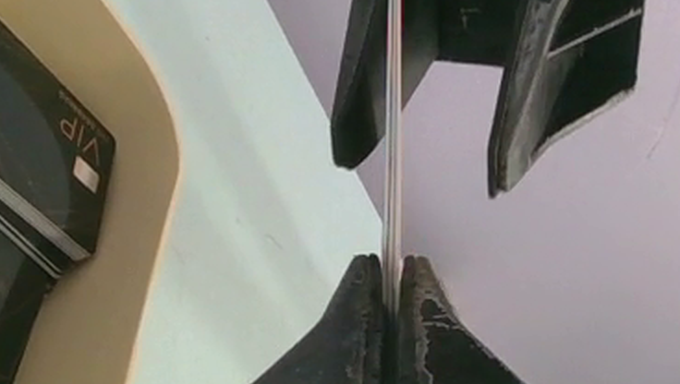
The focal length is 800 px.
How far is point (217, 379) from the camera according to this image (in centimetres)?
33.6

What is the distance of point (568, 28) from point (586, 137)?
519mm

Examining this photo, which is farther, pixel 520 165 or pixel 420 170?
pixel 420 170

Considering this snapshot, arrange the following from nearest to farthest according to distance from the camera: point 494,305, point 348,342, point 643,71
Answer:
point 348,342
point 643,71
point 494,305

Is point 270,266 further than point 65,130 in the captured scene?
Yes

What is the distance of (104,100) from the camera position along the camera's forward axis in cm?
27.9

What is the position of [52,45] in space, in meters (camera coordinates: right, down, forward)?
(-0.093, -0.048, 0.264)

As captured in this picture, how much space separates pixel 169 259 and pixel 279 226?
0.427 ft

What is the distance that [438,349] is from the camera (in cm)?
9.6

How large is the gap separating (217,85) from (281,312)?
5.09 inches

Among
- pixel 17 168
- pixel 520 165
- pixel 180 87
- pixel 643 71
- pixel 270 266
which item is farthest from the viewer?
pixel 643 71

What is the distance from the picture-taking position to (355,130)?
18.8 centimetres

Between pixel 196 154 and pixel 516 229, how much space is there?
432 mm

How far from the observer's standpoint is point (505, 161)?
0.566 ft

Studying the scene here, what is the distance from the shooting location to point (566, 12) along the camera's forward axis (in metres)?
0.20

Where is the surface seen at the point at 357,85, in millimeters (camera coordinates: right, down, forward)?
(5, -25, 188)

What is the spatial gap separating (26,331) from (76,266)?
32mm

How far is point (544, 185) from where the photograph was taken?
0.72 metres

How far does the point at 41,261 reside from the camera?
23.8cm

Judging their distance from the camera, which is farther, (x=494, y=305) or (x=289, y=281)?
(x=494, y=305)

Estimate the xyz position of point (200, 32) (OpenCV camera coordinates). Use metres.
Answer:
(-0.077, -0.089, 0.447)

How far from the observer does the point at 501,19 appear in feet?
0.79

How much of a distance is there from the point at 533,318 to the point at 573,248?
0.09 metres
